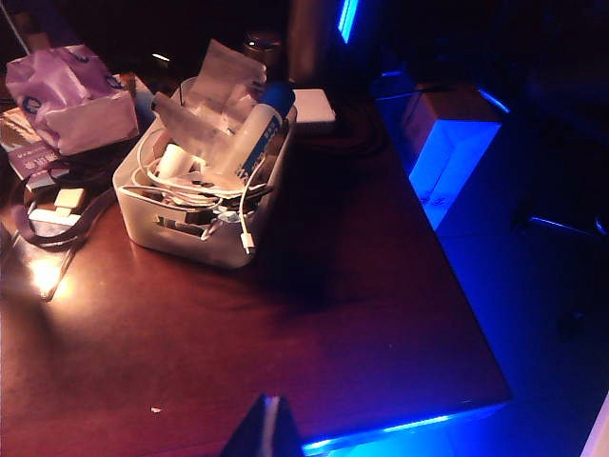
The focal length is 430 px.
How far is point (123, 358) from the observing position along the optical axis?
0.414 meters

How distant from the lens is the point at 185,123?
484 millimetres

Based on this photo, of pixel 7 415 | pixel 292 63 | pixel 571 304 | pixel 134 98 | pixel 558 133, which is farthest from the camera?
pixel 558 133

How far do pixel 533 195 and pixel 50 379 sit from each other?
1873 millimetres

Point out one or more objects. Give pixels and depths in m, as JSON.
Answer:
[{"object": "translucent box", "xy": [189, 238], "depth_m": 0.455}, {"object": "liquid glue", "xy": [263, 132], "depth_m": 0.504}, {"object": "purple tissue pack", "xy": [71, 96], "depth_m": 0.493}]

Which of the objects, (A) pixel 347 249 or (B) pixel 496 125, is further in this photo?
(B) pixel 496 125

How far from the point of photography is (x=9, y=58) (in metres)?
0.636

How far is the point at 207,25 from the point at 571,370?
1.426 metres

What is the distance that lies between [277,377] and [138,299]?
0.166m

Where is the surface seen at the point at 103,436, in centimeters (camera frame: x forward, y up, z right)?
(37.1, -17.7, -17.9)

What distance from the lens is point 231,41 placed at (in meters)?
0.740

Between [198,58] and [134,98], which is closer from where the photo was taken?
[134,98]

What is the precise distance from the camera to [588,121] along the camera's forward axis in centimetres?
31.0

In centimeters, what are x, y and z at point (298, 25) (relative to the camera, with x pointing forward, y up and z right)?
(64.2, 30.3, -2.1)

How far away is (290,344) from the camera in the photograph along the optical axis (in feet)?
1.469

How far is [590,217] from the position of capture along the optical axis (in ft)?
6.003

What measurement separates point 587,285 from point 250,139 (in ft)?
5.224

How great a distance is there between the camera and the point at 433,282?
524 millimetres
